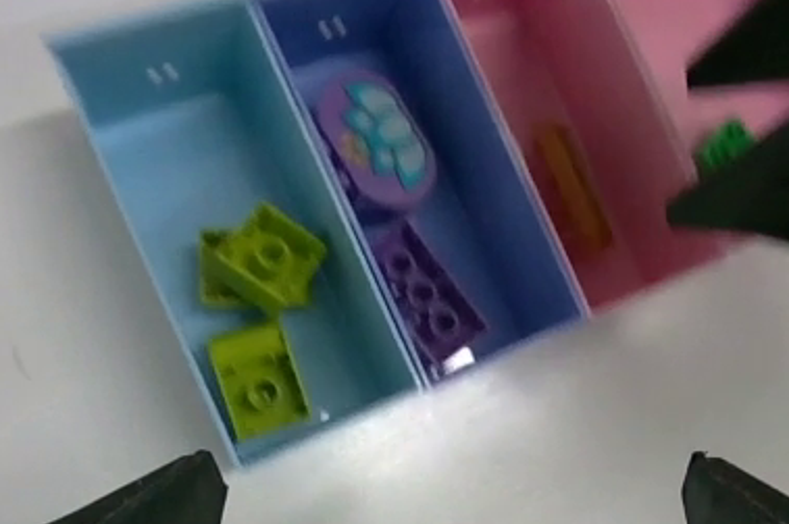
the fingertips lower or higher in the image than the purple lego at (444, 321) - lower
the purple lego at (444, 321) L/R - left
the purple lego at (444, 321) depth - 37 centimeters
